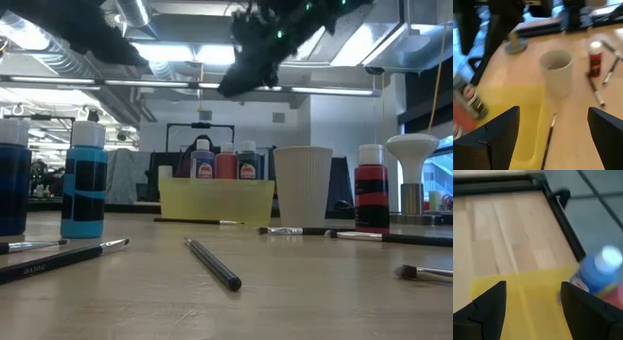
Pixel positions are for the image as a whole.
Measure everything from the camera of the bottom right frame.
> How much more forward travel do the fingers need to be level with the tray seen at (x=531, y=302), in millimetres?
About 187 millimetres
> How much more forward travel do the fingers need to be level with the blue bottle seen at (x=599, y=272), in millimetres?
About 106 millimetres
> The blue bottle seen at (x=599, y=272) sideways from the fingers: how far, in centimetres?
9.6 centimetres right
